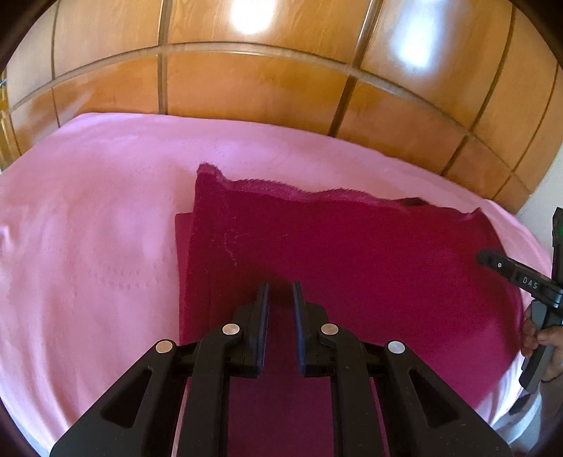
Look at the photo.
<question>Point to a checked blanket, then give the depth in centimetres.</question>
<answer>The camera can't see the checked blanket from here.</answer>
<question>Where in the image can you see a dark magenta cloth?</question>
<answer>(352, 253)</answer>
